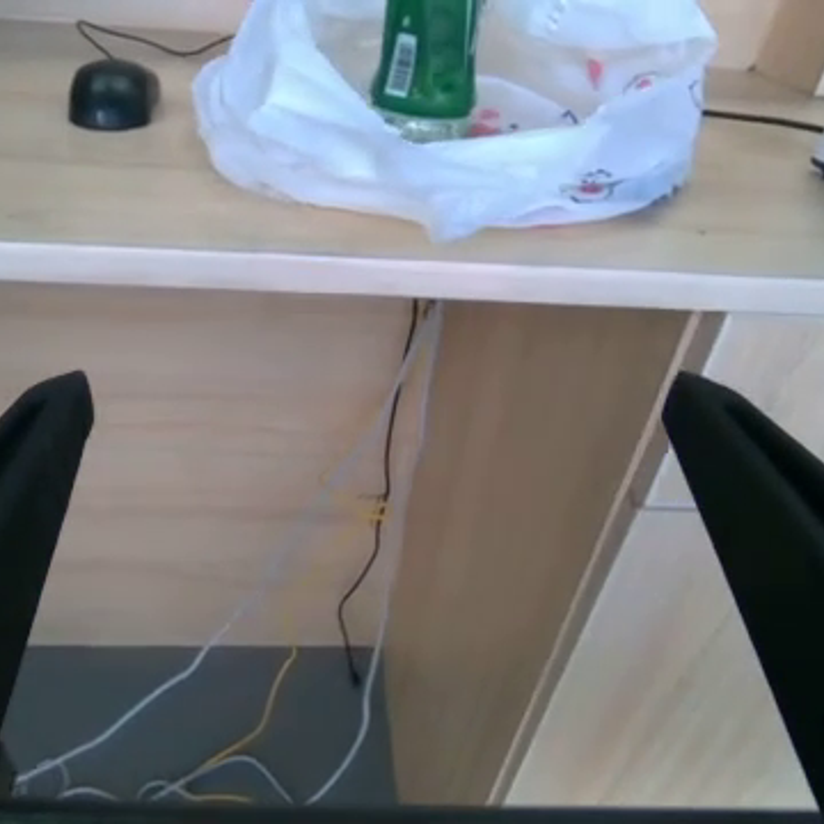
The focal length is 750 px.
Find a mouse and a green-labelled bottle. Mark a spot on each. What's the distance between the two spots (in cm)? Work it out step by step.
Mouse: pixel (113, 88), depth ~ 44.8 cm
Green-labelled bottle: pixel (424, 94), depth ~ 44.0 cm
Offset in the image plane ~ 18.7 cm
Depth offset = 44.8 - 44.0 = 0.8 cm
Distance = sqrt(offset in the image plane**2 + depth offset**2) = sqrt(18.7**2 + 0.8**2) = 18.7 cm
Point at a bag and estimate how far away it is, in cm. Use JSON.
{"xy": [591, 65], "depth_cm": 49.0}
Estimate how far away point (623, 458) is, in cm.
43.1
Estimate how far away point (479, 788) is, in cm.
68.7
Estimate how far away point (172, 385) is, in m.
0.895
